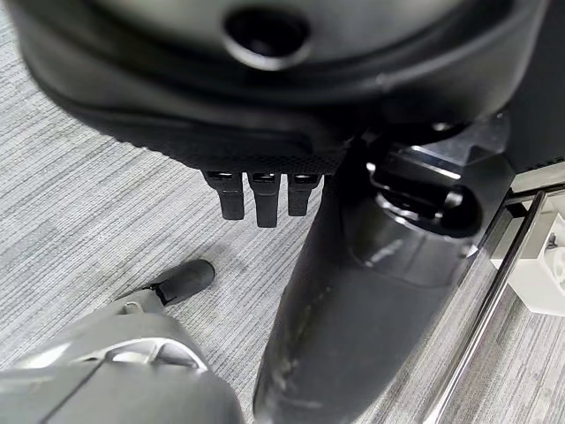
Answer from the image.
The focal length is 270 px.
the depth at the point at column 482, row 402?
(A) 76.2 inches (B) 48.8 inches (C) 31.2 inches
C
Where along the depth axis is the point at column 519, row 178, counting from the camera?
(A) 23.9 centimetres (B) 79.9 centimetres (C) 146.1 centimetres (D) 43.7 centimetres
B
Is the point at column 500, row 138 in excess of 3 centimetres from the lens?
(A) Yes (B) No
A
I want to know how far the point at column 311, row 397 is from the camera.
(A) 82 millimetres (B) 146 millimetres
A
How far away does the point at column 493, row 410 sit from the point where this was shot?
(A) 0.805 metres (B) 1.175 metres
A
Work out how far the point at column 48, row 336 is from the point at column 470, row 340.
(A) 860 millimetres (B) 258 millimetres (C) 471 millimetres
A
